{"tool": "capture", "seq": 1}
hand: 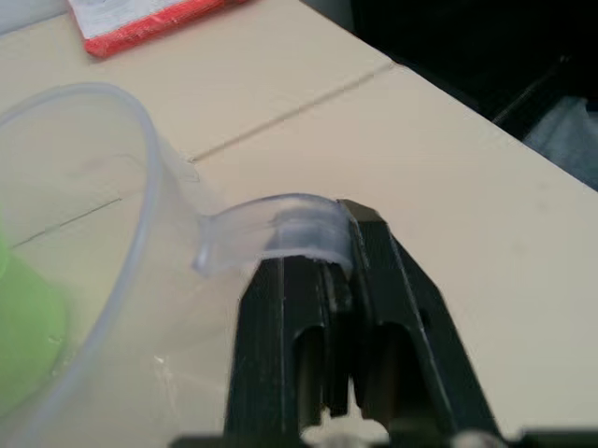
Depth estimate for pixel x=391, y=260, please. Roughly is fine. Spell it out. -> sixty-seven millimetres
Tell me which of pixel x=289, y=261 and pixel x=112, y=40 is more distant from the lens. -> pixel x=112, y=40
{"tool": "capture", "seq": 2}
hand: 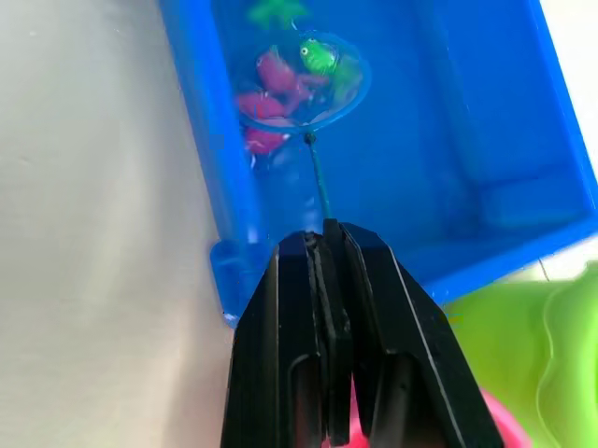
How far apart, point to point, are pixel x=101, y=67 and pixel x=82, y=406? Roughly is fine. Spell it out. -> one hundred sixty-four millimetres
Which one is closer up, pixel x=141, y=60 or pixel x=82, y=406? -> pixel x=82, y=406
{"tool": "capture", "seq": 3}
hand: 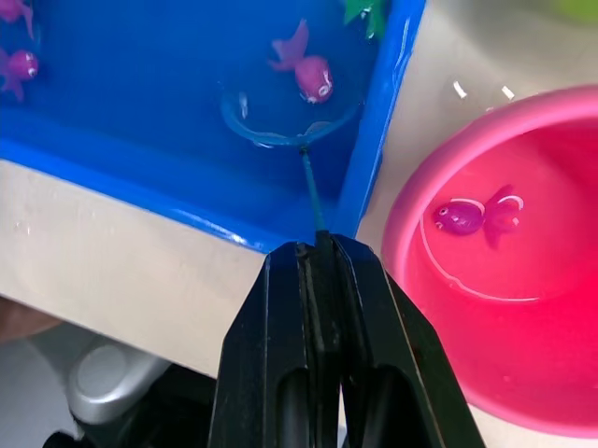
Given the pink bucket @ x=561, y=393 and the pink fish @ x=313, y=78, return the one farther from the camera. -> the pink fish
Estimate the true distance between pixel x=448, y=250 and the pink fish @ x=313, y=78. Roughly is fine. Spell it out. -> one hundred thirteen millimetres
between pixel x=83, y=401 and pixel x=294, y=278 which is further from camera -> pixel x=83, y=401
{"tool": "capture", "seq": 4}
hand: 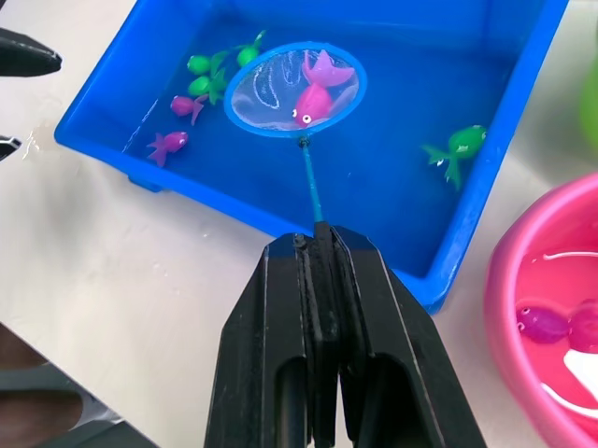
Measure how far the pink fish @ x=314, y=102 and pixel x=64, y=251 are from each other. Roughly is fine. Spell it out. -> three hundred four millimetres
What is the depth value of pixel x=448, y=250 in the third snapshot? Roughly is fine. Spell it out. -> one hundred ninety-five millimetres
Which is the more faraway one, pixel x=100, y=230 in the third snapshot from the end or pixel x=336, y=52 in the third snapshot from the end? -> pixel x=336, y=52 in the third snapshot from the end
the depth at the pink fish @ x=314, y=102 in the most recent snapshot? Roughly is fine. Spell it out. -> one hundred ninety-six millimetres
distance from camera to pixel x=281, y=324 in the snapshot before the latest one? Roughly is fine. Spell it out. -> sixty-one millimetres
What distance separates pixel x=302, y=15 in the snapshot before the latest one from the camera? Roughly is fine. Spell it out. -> one hundred eighty-three millimetres
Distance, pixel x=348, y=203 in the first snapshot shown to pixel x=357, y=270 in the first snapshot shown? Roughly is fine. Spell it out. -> twenty-one millimetres
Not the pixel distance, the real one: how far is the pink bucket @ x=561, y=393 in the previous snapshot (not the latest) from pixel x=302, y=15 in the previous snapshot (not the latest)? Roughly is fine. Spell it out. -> one hundred ninety-nine millimetres
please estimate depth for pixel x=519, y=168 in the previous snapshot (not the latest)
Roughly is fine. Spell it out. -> one hundred seventy-six millimetres
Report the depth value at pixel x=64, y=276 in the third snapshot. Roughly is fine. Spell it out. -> three hundred twenty-two millimetres
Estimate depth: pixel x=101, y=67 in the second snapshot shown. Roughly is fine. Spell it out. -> one hundred eighty-nine millimetres
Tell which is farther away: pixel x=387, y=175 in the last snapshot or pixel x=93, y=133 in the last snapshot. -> pixel x=93, y=133 in the last snapshot
